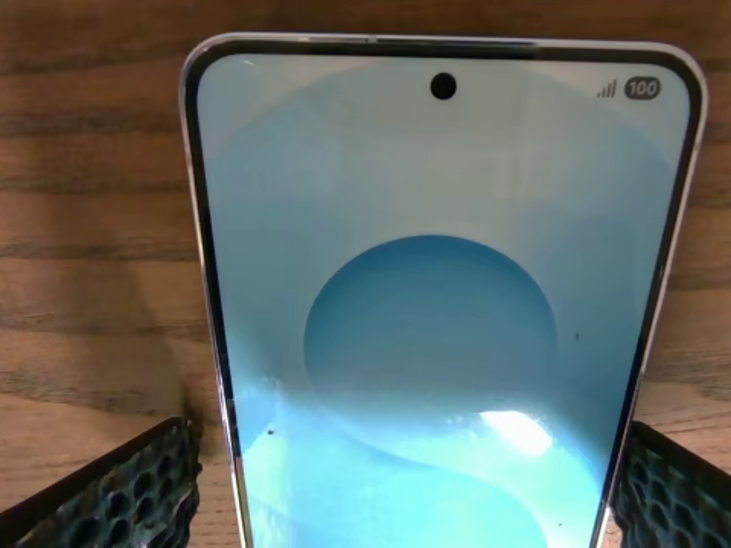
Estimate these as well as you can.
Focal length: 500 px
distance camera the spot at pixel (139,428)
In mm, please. The camera is 98 mm from the spot at pixel (139,428).
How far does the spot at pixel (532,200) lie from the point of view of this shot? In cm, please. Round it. Estimated at 7 cm.
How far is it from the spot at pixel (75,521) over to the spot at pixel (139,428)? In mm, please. About 30 mm apart.
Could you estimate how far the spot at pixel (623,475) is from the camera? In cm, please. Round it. Looks like 9 cm.
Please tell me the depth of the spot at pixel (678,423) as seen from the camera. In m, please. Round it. It's roughly 0.09 m from the lens.
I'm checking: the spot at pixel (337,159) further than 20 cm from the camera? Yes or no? No
